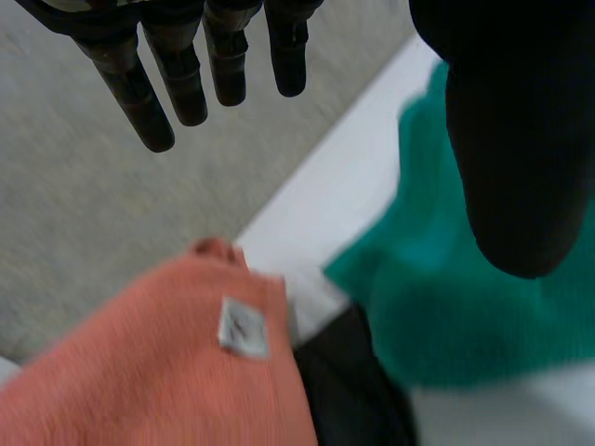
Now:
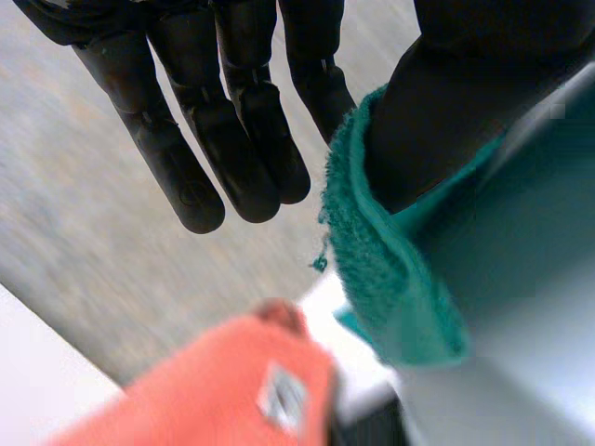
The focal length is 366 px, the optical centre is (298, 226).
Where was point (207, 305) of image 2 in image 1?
[125, 262]
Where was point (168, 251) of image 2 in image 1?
[68, 204]
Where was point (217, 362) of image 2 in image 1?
[158, 300]
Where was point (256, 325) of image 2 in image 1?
[198, 262]
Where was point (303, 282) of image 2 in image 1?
[231, 226]
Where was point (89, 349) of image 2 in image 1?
out of view
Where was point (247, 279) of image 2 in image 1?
[169, 228]
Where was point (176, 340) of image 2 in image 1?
[91, 306]
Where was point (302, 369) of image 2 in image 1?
[256, 297]
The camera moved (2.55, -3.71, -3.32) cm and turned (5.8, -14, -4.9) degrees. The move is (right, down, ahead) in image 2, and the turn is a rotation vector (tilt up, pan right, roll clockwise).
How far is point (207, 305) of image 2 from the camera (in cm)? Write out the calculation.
Match in image 1: (125, 262)
Lens distortion: small
Corrected for the turn = (125, 262) rotated by (-5.8, 14, 4.9) degrees = (220, 285)
Shift in y = 285 - 305 = -20 px
Pixels from centre = 285 - 226 = 59 px
Depth = (focal length · move down - pixels from centre · move ahead) / shift = (366 · (-3.71) - 59 · (-3.32)) / (-20) = (-1357.86 - (-195.88)) / (-20) = -1161.98 / (-20) = 58.1 cm
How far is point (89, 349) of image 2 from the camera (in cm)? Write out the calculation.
Match in image 1: out of view, so can't triangulate
Depth ≈ 56.9 cm
